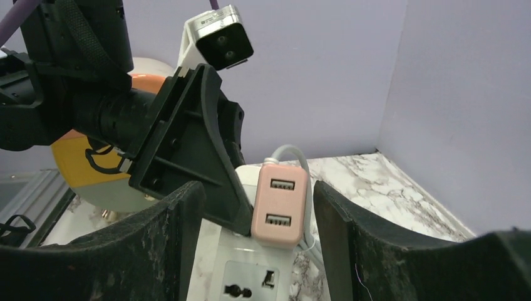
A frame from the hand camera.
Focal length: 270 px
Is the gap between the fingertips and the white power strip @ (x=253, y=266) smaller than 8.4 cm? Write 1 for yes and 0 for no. 1
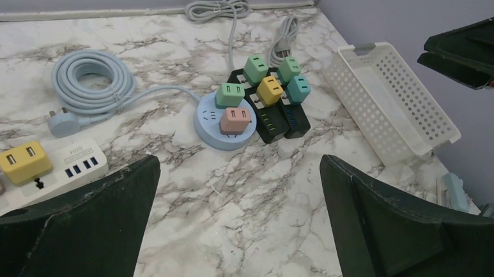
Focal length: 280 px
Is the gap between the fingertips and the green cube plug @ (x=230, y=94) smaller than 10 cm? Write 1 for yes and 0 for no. 0
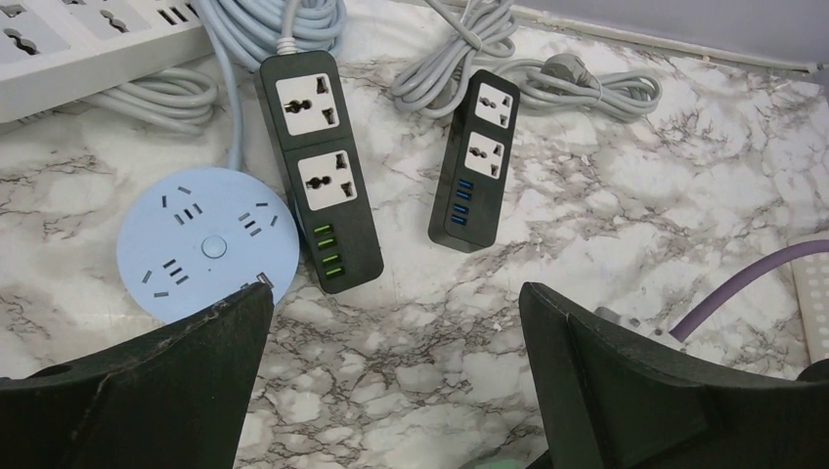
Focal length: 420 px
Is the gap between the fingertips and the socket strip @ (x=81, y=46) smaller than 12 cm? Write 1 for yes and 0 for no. 0
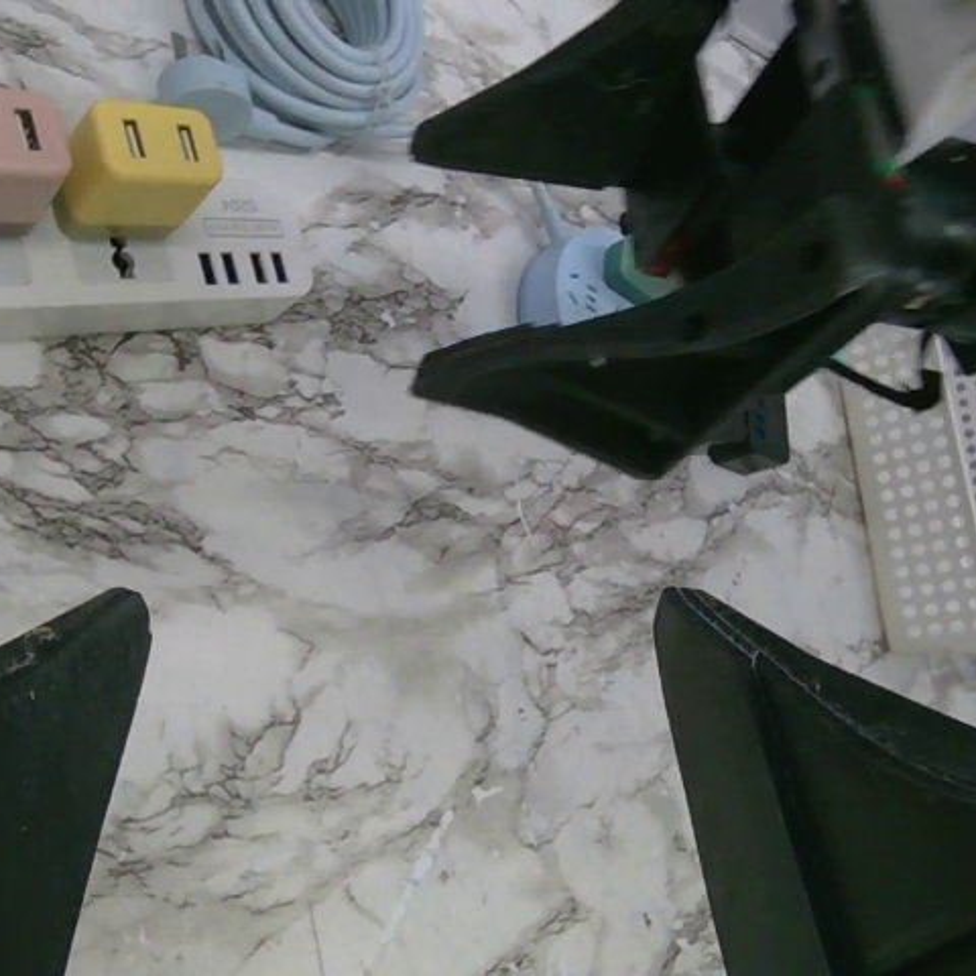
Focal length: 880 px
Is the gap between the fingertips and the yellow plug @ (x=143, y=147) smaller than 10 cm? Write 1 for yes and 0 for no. 0
